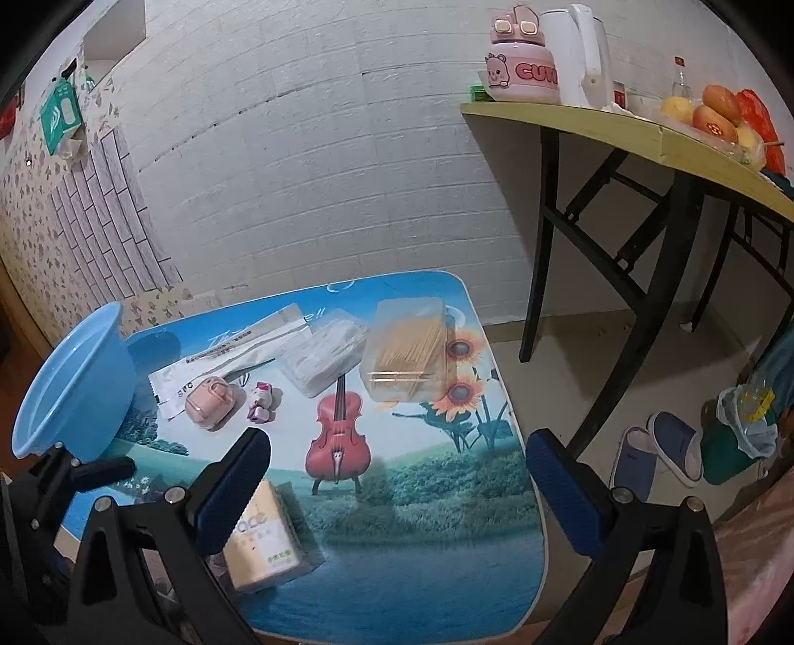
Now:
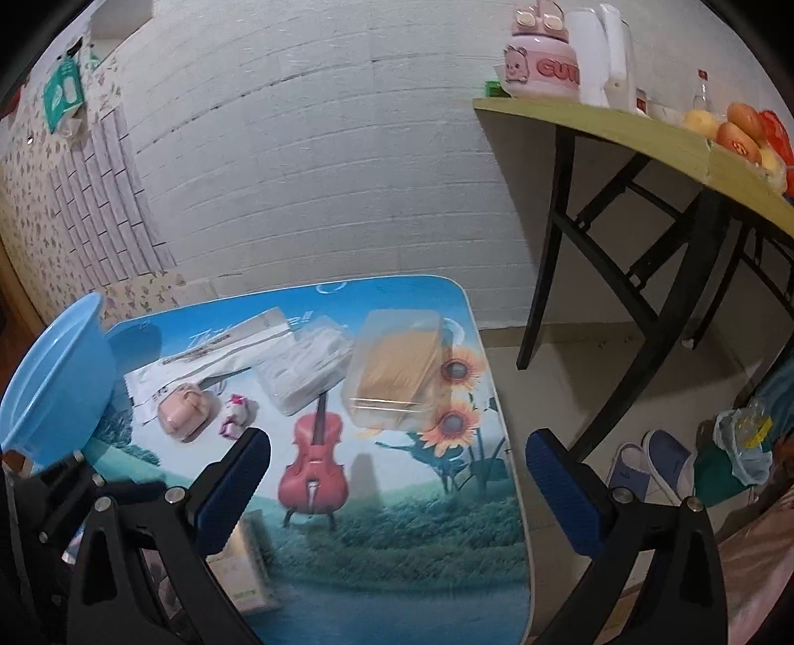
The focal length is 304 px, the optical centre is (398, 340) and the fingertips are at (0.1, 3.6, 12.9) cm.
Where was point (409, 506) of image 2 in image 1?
[426, 466]
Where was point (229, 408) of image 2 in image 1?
[256, 393]
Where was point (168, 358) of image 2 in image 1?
[192, 357]
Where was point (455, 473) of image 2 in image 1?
[465, 434]
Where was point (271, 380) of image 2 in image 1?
[293, 367]
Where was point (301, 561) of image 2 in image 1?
[331, 524]
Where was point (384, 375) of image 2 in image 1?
[396, 355]
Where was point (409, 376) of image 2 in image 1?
[419, 354]
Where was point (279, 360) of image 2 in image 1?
[299, 350]
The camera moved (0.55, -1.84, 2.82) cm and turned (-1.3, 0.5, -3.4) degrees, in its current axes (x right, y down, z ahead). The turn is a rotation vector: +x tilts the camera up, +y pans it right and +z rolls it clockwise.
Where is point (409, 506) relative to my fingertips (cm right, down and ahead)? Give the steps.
In image 1: (426, 466)
Lens distortion: too large to triangulate
Estimated depth ≈ 15.4 cm
Right of the camera ≈ 0.6 cm
Down from the camera ≈ 9.5 cm
From the fingertips = (right, down, depth) - fingertips = (0.6, 9.5, 15.4) - (0.1, 3.6, 12.9) = (0.5, 5.9, 2.5) cm
Is that point where the fingertips would close? no
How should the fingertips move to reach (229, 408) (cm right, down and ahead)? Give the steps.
In image 1: (256, 393)
Lens distortion: too large to triangulate
Estimated depth ≈ 19.3 cm
Right of the camera ≈ -12.3 cm
Down from the camera ≈ 4.9 cm
From the fingertips = (right, down, depth) - fingertips = (-12.3, 4.9, 19.3) - (0.1, 3.6, 12.9) = (-12.4, 1.3, 6.4) cm
Is that point where the fingertips would close? no
